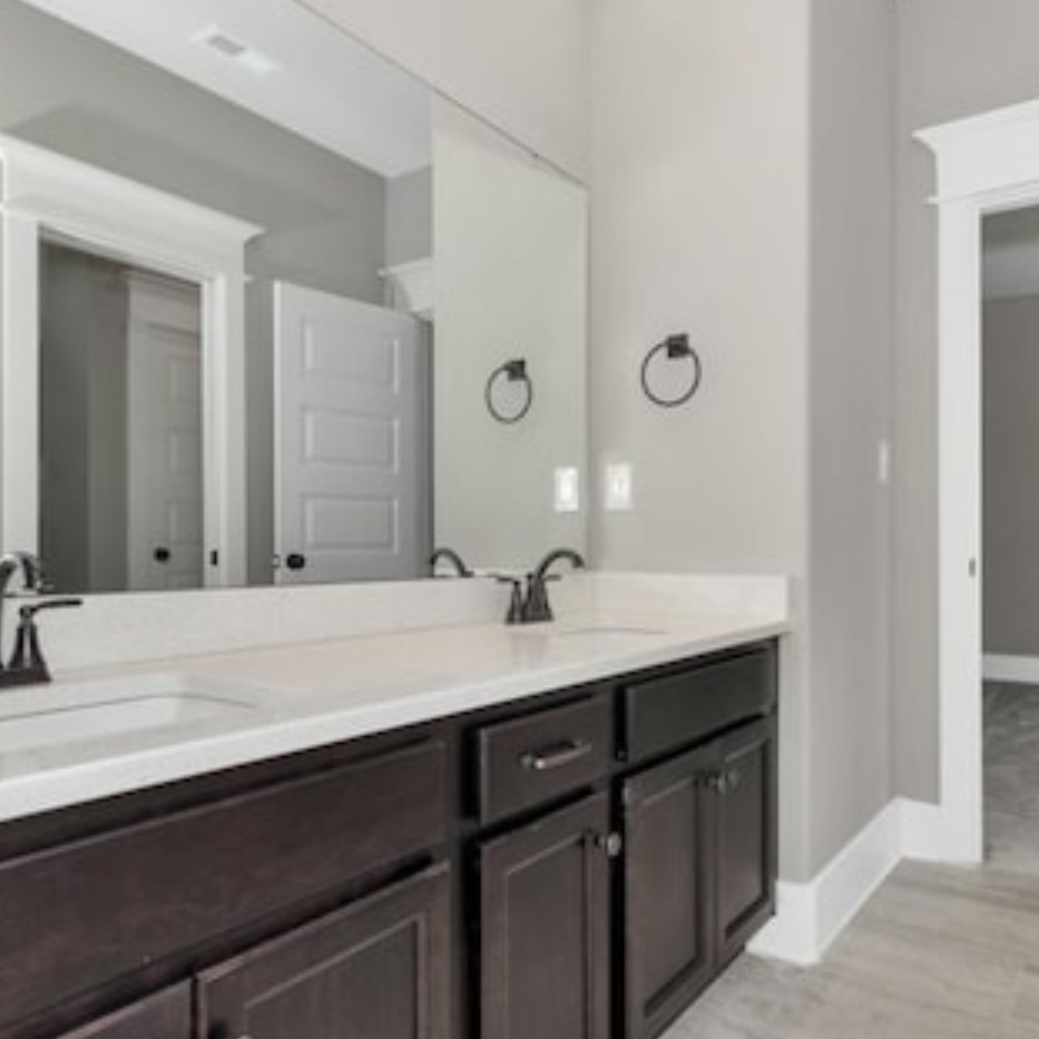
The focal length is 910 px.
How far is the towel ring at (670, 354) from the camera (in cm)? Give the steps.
Endpoints: (670, 333), (670, 409)
Real size ≈ 19.9 cm
Size in the image = 409 - 333 = 76 px
Distance = focal length · real size / size in the image = 910 · 19.9 / 76 = 238.3 cm
